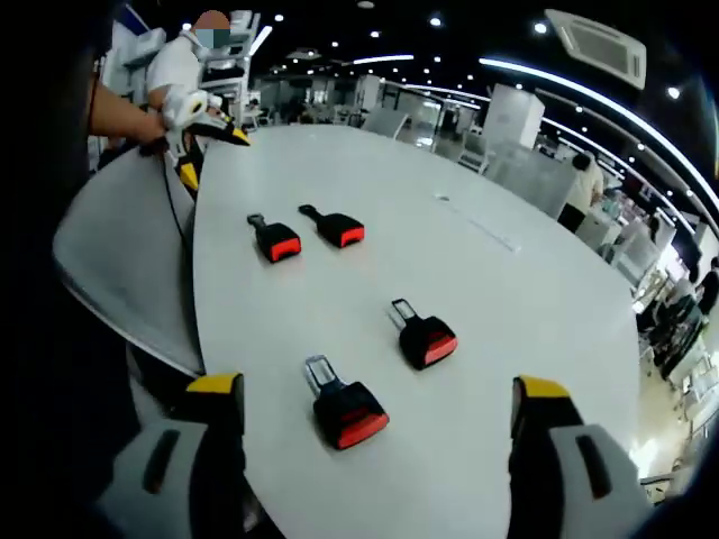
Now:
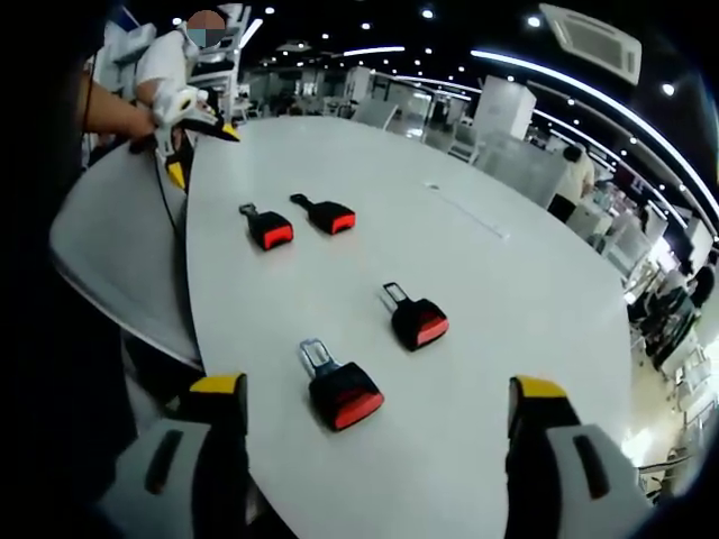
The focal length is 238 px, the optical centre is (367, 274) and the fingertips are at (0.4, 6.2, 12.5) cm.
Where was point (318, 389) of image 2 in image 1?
[323, 407]
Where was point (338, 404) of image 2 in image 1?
[342, 423]
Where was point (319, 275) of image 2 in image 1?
[327, 290]
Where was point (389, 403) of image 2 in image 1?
[394, 423]
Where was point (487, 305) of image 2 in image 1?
[496, 321]
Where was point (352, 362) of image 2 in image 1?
[358, 381]
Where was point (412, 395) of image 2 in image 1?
[419, 415]
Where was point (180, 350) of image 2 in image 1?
[183, 362]
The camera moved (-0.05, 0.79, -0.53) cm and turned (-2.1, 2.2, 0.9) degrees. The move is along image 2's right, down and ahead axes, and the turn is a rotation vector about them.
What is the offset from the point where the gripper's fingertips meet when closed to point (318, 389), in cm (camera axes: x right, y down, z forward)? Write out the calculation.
Same point in image 1: (323, 407)
Lens distortion: too large to triangulate
Depth by eye ≈ 17.3 cm
Right of the camera ≈ -4.0 cm
Down from the camera ≈ 9.2 cm
From the fingertips = (right, down, depth) − fingertips = (-4.0, 9.2, 17.3) − (0.4, 6.2, 12.5) = (-4.4, 3.0, 4.8) cm
Would the fingertips close on that exact spot? no
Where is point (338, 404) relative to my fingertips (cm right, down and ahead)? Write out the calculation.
Same point in image 1: (342, 423)
Lens distortion: too large to triangulate
Depth by eye ≈ 16.1 cm
Right of the camera ≈ -2.2 cm
Down from the camera ≈ 9.9 cm
From the fingertips = (right, down, depth) − fingertips = (-2.2, 9.9, 16.1) − (0.4, 6.2, 12.5) = (-2.6, 3.7, 3.6) cm
Would the fingertips close on that exact spot? no
